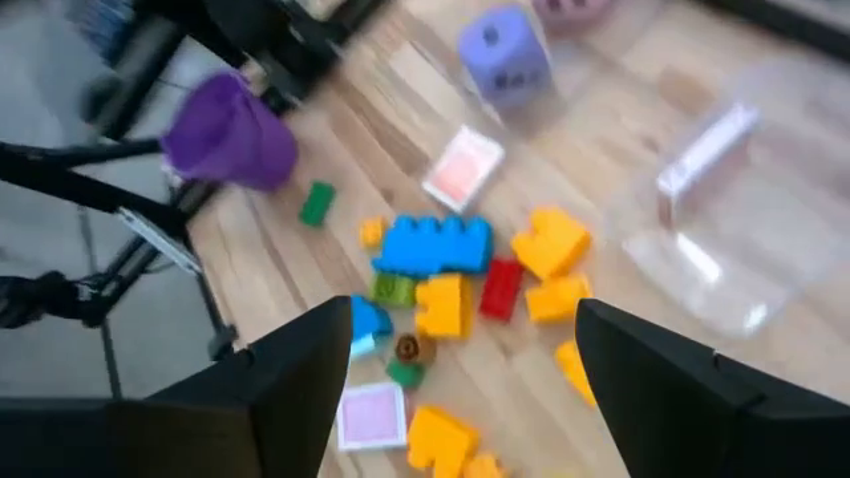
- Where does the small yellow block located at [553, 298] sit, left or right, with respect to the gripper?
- To line up with the small yellow block located at [553, 298], the gripper must shift right.
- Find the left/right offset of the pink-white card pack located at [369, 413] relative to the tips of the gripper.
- The left/right gap between the gripper fingers and the pink-white card pack located at [369, 413] measures 7.5 cm to the left.
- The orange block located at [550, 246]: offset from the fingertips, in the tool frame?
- In the end effector's frame, the offset from the fingertips to the orange block located at [550, 246] is 11.2 cm to the right, 10.0 cm down and 30.5 cm forward.
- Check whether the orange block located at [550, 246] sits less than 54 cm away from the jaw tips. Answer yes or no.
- Yes.
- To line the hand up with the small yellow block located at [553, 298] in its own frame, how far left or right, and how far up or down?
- The alignment correction needed for the small yellow block located at [553, 298] in the end effector's frame is 11.0 cm to the right and 14.0 cm down.
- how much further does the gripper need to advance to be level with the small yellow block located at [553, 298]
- The small yellow block located at [553, 298] lies ahead of the gripper tips, along the gripper axis, by 27.3 cm.
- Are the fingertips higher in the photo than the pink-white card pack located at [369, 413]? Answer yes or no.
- Yes.
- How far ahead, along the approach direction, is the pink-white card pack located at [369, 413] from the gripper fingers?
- Along where the gripper points, the separation between its tips and the pink-white card pack located at [369, 413] is 29.0 cm.
